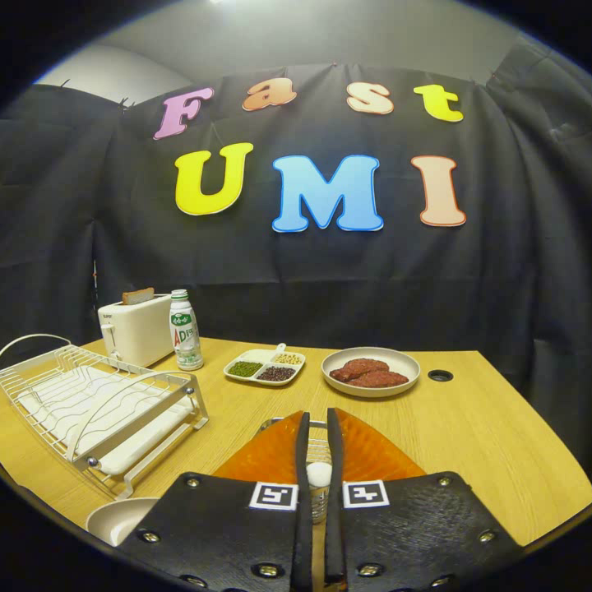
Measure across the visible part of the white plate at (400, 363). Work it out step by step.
True span: about 19.7 cm
Opposite edges: (322, 372), (420, 372)
Apparent span = 420 - 322 = 98 px
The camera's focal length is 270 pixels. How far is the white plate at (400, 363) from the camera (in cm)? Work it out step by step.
Distance = focal length * true span / apparent span = 270 * 19.7 / 98 = 54.3 cm
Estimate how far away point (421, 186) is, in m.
0.76
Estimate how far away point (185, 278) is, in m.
0.83
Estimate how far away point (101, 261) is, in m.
0.82
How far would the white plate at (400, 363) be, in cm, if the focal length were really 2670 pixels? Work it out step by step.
Distance = focal length * true span / apparent span = 2670 * 19.7 / 98 = 536.7 cm
